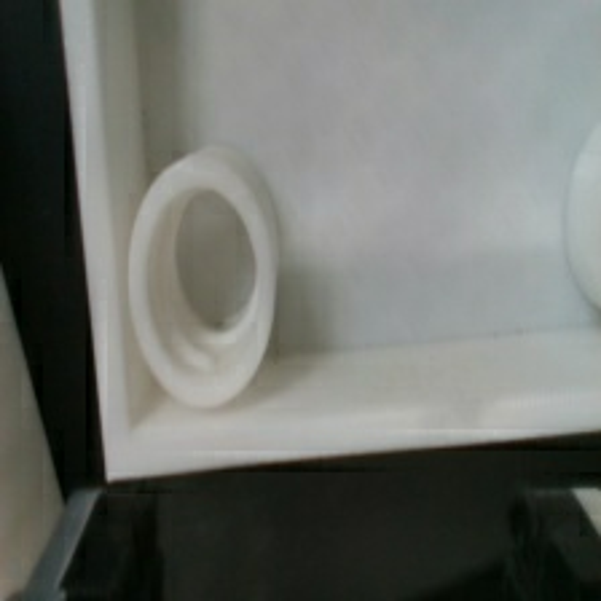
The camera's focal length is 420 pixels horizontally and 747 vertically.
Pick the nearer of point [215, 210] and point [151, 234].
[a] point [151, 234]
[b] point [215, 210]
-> [a] point [151, 234]
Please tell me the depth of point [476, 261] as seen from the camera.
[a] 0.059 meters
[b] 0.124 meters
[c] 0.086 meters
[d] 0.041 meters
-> [b] 0.124 meters
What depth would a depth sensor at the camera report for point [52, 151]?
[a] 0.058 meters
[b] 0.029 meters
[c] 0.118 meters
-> [c] 0.118 meters
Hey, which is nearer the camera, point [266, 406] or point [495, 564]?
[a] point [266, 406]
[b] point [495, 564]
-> [a] point [266, 406]
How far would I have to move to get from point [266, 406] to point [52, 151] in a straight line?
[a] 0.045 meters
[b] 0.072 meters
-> [b] 0.072 meters
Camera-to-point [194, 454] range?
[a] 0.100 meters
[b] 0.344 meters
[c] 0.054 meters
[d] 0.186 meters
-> [a] 0.100 meters
